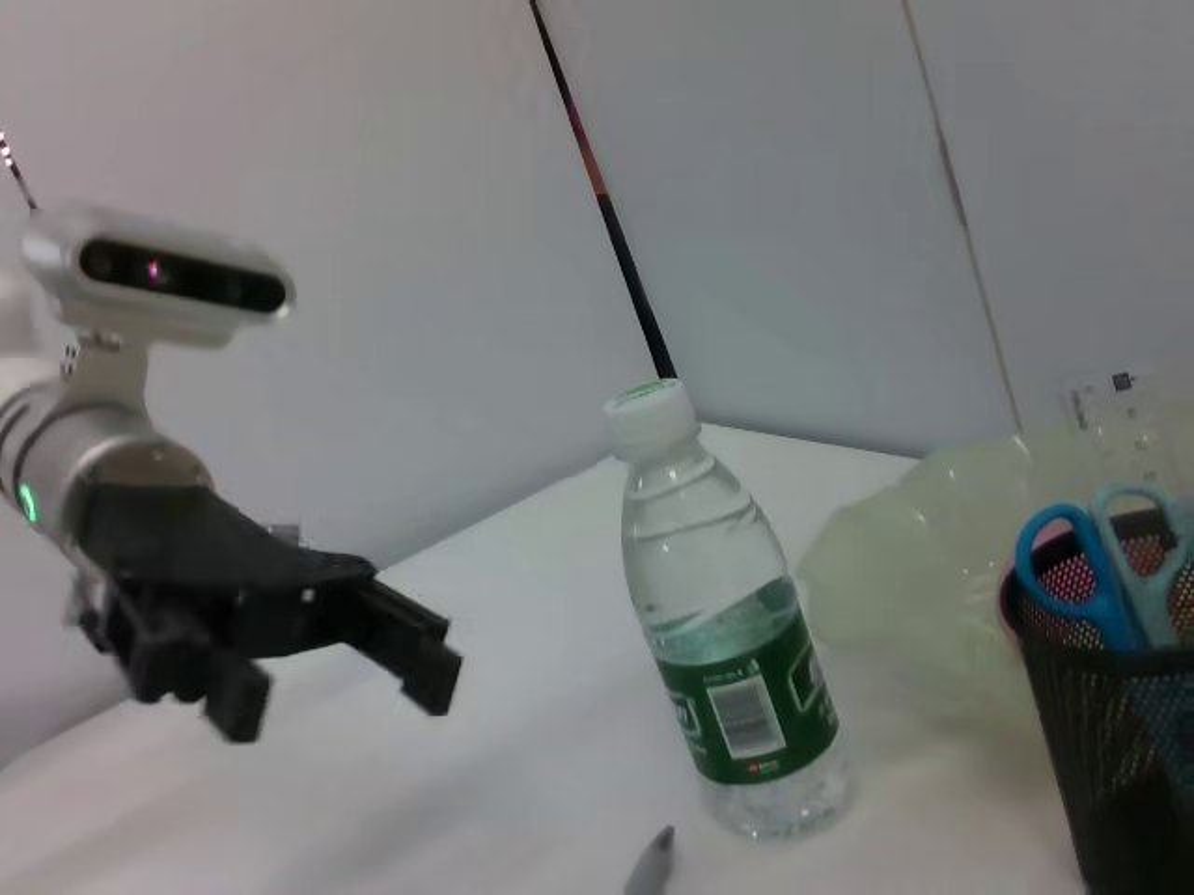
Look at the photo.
Q1. Planning a pinch grasp on the bottle: how wide is it? In millimetres, please. Number only.
A1. 57

Q2. what depth is the pen holder at
In millimetres, please. Number only.
A2. 305

Q3. Please, the length of the bottle? In millimetres, please. Number only.
A3. 179

Q4. What's the camera depth reading for the bottle? In millimetres, please. Number only.
A4. 399

